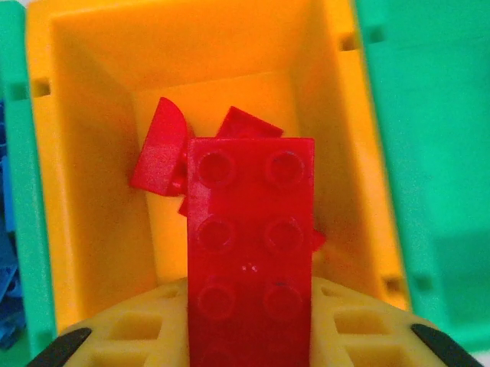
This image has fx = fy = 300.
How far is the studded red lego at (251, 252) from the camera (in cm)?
7.1
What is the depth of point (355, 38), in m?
0.108
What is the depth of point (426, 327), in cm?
6.3
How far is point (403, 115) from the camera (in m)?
0.105
